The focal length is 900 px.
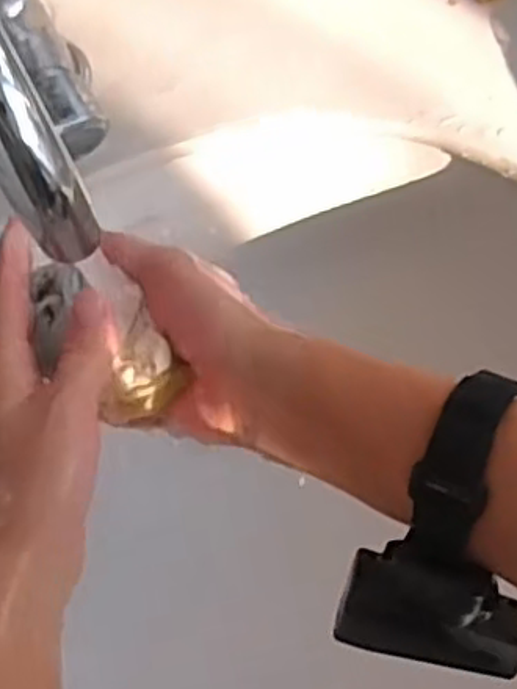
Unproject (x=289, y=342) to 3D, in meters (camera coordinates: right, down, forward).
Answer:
(0.013, -0.001, 0.359)

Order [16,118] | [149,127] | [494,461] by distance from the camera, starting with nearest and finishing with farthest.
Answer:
[16,118], [494,461], [149,127]

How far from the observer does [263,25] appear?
1.722 ft

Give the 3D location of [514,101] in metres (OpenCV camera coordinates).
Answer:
(0.144, -0.137, 0.491)

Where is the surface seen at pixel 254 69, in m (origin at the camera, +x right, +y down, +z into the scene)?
(-0.002, -0.162, 0.525)

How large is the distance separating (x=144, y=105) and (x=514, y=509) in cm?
33.2

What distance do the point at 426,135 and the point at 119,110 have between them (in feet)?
0.580

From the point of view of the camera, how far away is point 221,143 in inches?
21.00

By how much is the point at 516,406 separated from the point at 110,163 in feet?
1.001

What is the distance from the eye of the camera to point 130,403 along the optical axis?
15.72 inches

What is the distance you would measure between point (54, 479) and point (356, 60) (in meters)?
0.307

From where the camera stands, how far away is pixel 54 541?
344mm

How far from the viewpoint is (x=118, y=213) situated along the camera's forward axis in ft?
1.791

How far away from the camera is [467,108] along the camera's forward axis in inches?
19.55

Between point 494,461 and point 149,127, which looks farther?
point 149,127

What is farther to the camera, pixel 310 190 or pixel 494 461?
pixel 310 190

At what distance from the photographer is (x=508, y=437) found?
313 millimetres

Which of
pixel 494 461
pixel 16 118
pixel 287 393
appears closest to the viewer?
pixel 16 118

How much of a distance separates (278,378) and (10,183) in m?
0.129

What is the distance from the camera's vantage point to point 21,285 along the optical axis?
0.402m

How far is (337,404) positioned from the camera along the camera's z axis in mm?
343

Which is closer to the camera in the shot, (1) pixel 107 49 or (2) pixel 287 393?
(2) pixel 287 393

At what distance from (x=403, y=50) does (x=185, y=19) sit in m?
0.129
